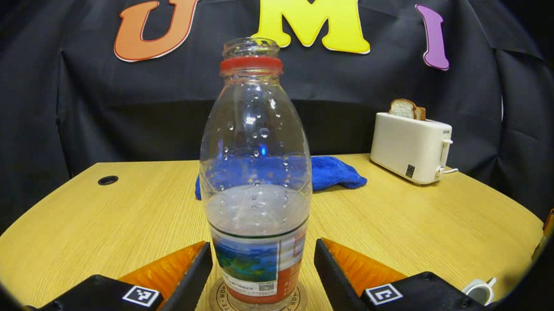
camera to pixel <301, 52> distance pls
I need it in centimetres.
45.6 centimeters.
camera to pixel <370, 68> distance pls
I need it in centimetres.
50.1 centimeters.
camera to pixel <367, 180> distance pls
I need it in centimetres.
40.0 centimeters.
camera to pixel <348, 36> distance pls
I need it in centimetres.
46.2 centimeters.
